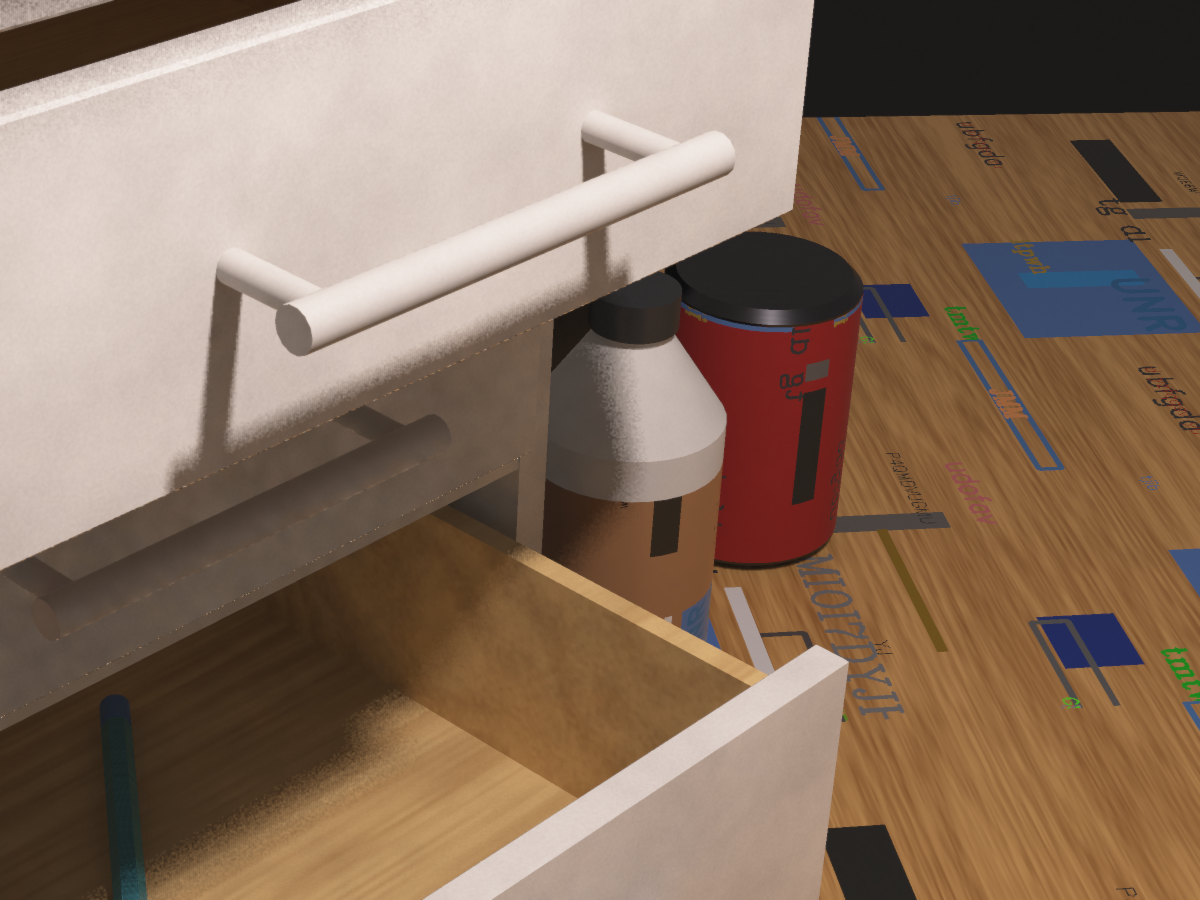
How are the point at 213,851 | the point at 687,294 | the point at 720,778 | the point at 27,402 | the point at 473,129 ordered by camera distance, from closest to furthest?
1. the point at 27,402
2. the point at 473,129
3. the point at 720,778
4. the point at 213,851
5. the point at 687,294

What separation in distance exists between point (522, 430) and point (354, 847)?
0.139 metres

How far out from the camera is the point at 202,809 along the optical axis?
797 millimetres

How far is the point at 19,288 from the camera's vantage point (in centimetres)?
48.4

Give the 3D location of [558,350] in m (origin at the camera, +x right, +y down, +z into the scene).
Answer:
(-0.017, -0.040, 1.030)

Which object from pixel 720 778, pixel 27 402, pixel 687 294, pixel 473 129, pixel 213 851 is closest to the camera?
pixel 27 402

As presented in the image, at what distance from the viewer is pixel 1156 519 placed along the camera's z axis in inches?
39.95

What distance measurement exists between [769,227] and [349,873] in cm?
54.1

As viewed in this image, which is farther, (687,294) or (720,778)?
(687,294)

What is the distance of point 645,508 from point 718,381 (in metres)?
0.109

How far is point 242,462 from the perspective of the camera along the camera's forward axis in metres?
0.684

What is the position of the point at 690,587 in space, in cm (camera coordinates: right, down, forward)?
(3.0, 4.6, 85.7)

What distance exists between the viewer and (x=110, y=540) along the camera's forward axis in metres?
0.656

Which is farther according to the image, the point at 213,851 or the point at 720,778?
the point at 213,851

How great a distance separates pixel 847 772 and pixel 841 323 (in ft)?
0.550

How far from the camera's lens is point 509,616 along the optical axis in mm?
804

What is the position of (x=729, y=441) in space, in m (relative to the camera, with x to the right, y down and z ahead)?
(0.048, -0.003, 0.935)

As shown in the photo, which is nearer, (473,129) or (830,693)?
(473,129)

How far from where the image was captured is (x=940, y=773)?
0.861 m

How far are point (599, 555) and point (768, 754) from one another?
0.485 feet

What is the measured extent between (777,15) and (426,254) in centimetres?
15.9

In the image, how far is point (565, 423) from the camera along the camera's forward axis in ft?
2.715

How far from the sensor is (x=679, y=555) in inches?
33.28
